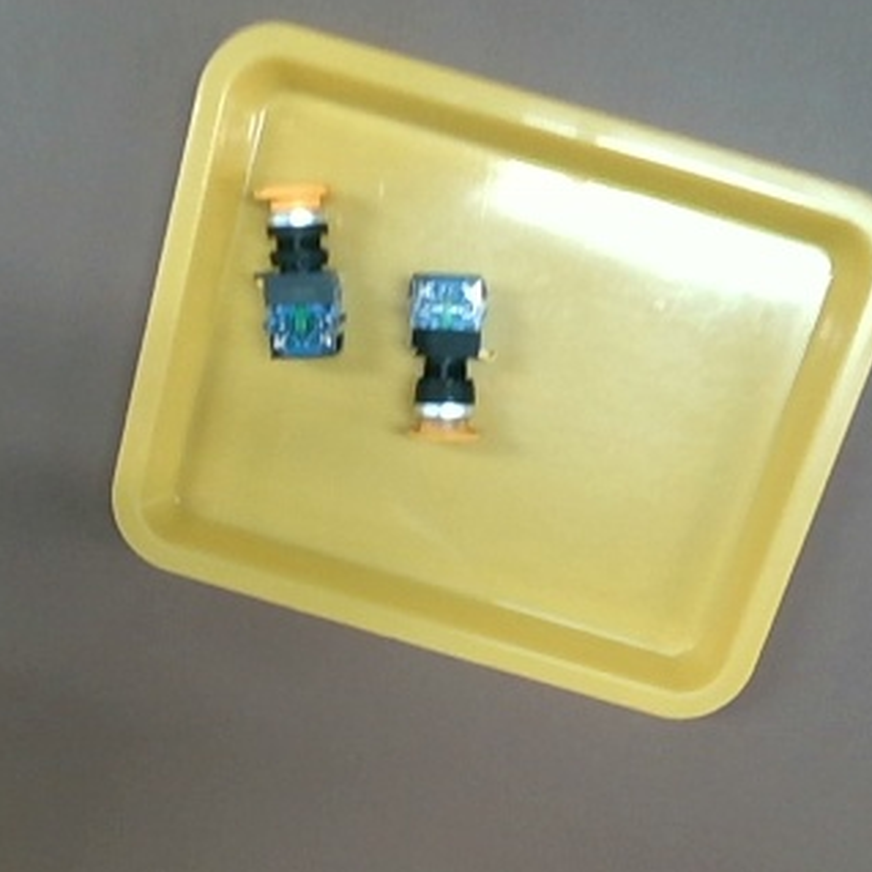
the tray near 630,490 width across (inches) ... 13.1
